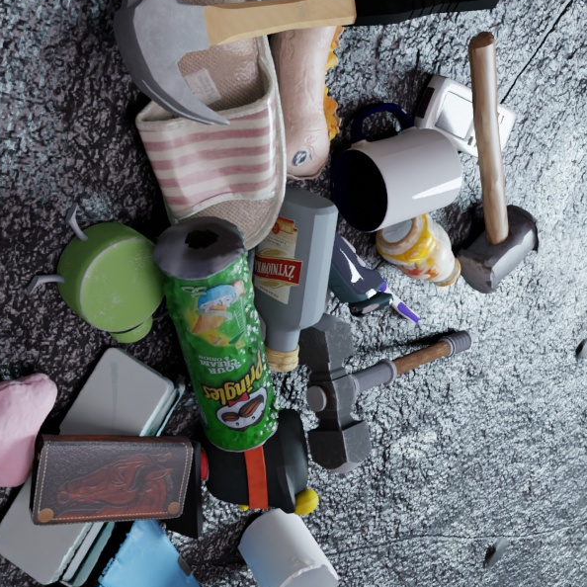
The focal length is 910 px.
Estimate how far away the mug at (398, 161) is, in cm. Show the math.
Edge pixels: (331, 169), (462, 168)
Physical span across the view ≈ 12.3 cm
Span in pixels = √((462 - 331)² + (169 - 168)²) = 131 px
Depth = focal length × physical span / span in pixels = 910 × 12.3 / 131 = 85.4 cm
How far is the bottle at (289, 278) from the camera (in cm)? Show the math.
Edge pixels: (302, 189), (276, 372)
Physical span across the view ≈ 16.3 cm
Span in pixels = √((302 - 276)² + (372 - 189)²) = 185 px
Depth = focal length × physical span / span in pixels = 910 × 16.3 / 185 = 80.2 cm
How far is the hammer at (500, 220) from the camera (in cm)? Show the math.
Edge pixels: (492, 33), (477, 289)
Physical span across the view ≈ 26.2 cm
Span in pixels = √((492 - 477)² + (289 - 33)²) = 256 px
Depth = focal length × physical span / span in pixels = 910 × 26.2 / 256 = 93.1 cm
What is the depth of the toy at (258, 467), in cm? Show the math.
Edge pixels: (203, 452), (307, 452)
Physical span across the view ≈ 9.9 cm
Span in pixels = 307 - 203 = 104 px
Depth = focal length × physical span / span in pixels = 910 × 9.9 / 104 = 86.6 cm
